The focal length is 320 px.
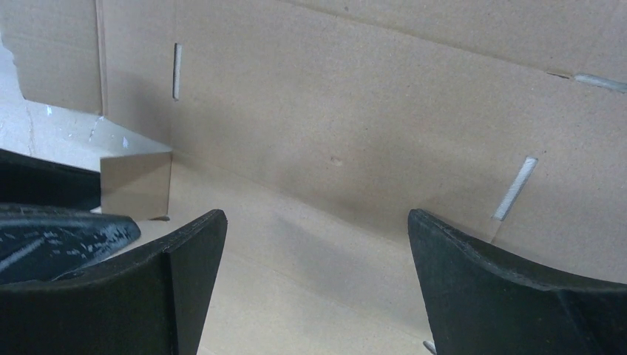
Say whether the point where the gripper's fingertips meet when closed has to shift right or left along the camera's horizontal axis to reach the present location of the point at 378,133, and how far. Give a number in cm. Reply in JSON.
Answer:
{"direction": "right", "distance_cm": 2.8}

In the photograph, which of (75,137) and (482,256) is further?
(75,137)

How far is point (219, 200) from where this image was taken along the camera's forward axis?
0.19m

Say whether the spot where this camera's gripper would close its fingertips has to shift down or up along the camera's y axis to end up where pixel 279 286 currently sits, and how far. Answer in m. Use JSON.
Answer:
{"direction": "down", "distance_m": 0.048}

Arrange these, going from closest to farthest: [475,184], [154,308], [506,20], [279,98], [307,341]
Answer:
[154,308] → [506,20] → [475,184] → [279,98] → [307,341]

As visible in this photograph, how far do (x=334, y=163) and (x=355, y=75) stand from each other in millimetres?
42

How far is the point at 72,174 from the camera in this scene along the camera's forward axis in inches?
6.43

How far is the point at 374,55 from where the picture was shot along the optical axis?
13.5 cm

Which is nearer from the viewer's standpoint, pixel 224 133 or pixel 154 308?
pixel 154 308

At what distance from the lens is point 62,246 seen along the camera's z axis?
13.3 cm

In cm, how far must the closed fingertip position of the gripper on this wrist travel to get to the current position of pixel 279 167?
3.6

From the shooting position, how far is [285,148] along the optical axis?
164 millimetres

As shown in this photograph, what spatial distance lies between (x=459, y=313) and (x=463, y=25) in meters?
0.10

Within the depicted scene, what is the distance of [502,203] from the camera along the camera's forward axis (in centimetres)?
13.5

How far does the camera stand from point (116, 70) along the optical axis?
189 millimetres

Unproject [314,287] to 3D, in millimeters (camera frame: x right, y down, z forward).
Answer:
(-3, 61, 187)

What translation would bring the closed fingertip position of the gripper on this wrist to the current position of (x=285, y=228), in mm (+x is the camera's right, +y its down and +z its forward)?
(-17, 11, 31)

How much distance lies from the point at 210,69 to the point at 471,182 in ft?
0.45

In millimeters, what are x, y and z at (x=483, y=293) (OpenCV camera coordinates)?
(42, 29, 83)

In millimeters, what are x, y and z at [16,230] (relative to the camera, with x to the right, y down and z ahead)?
(-115, 18, 120)

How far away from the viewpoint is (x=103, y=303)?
66 millimetres

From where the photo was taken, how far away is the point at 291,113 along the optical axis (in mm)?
157

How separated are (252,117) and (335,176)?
0.05 m

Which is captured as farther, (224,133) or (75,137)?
(75,137)

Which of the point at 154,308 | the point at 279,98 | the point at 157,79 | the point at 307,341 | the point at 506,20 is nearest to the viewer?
the point at 154,308

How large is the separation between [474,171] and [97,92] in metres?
0.22

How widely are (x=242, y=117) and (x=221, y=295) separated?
126 mm
